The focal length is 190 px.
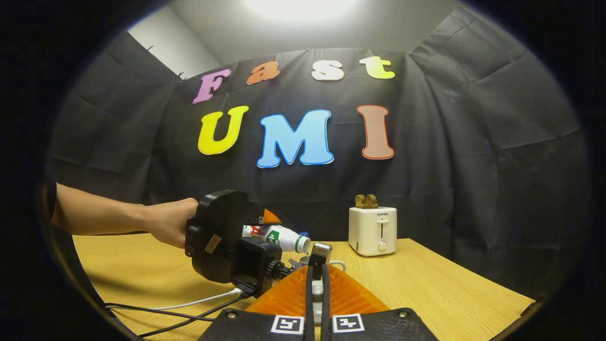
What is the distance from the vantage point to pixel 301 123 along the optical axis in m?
0.85

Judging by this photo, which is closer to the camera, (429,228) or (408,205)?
(429,228)

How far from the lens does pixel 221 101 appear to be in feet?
3.24

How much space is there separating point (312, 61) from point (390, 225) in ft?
3.90

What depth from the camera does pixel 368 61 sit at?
92.0cm

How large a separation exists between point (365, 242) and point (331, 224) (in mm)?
283

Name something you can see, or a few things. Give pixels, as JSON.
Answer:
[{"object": "wooden table", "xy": [448, 298]}]

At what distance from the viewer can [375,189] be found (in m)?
0.74

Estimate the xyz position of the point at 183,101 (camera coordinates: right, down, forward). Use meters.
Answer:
(-0.866, -0.592, 1.013)

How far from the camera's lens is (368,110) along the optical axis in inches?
31.96

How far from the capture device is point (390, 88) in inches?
32.35

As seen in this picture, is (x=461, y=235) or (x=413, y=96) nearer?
(x=461, y=235)

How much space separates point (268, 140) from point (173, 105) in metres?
0.92

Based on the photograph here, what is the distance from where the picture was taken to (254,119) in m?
0.91

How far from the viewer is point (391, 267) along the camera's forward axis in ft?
1.14

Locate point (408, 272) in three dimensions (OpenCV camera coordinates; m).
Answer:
(0.241, 0.257, 0.296)

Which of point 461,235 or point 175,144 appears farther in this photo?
point 175,144

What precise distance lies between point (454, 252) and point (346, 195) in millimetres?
555
